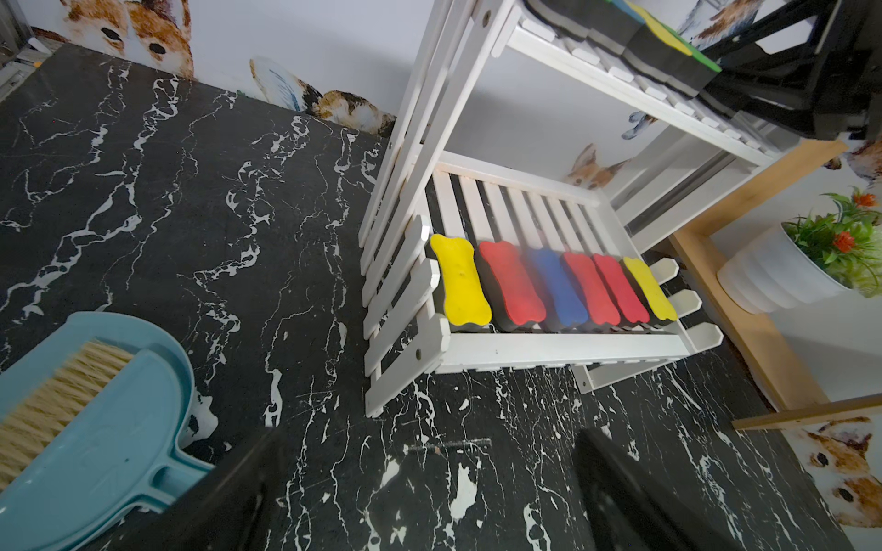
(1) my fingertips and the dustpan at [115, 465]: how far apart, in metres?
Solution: 0.238 meters
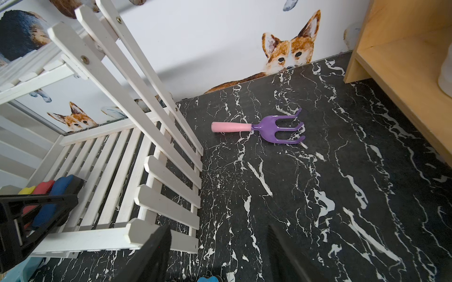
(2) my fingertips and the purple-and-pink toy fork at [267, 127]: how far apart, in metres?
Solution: 0.299 meters
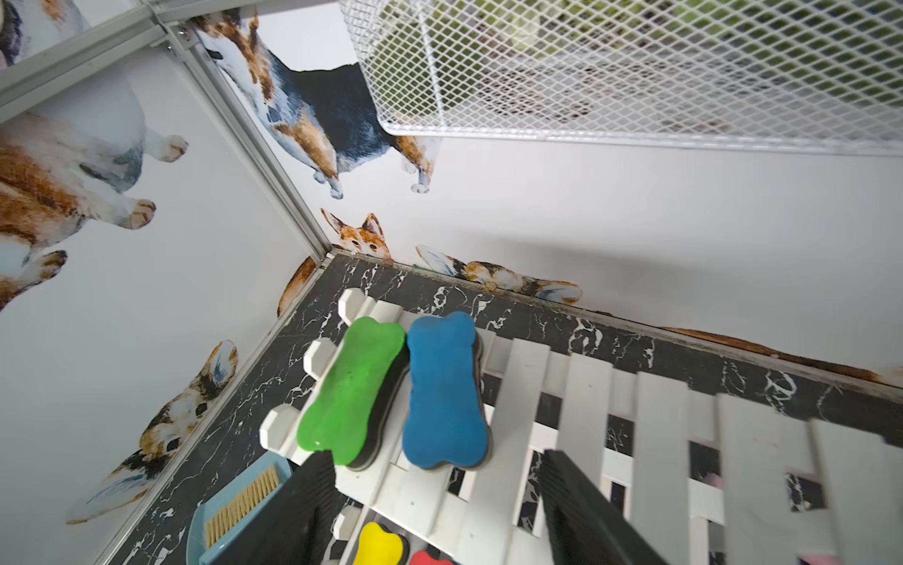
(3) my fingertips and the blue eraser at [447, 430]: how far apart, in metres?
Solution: 0.046 meters
